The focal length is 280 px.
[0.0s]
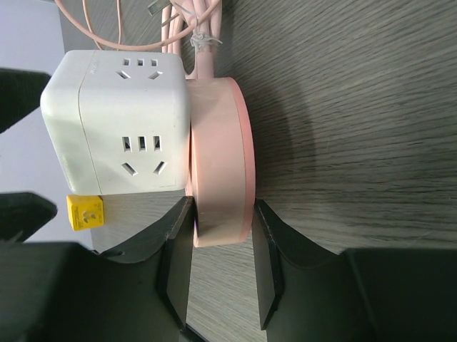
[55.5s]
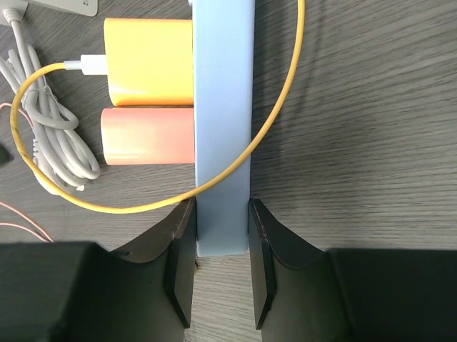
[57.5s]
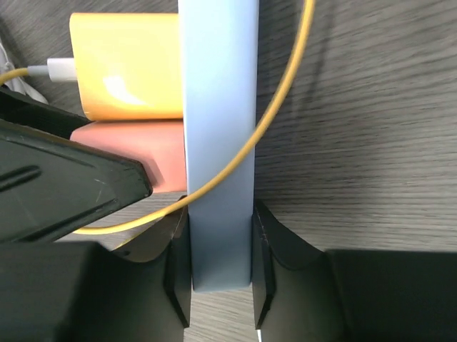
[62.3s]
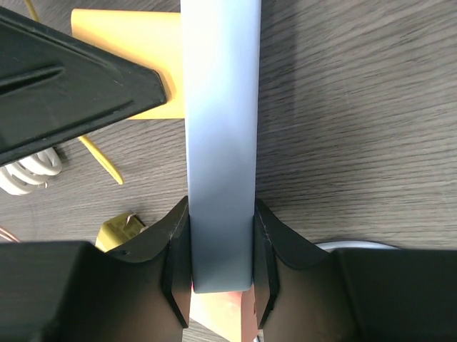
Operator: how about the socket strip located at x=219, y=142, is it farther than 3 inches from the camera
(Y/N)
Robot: Y
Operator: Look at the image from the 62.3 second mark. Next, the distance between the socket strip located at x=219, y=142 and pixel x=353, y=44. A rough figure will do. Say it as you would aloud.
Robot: three inches
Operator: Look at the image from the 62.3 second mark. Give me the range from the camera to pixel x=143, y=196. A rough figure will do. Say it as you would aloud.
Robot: eight inches
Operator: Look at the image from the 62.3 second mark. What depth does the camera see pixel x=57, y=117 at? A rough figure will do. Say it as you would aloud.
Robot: four inches
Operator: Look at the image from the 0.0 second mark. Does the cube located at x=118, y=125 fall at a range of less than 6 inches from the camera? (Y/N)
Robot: Y
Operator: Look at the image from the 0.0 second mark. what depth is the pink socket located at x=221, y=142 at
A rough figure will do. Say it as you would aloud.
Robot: five inches
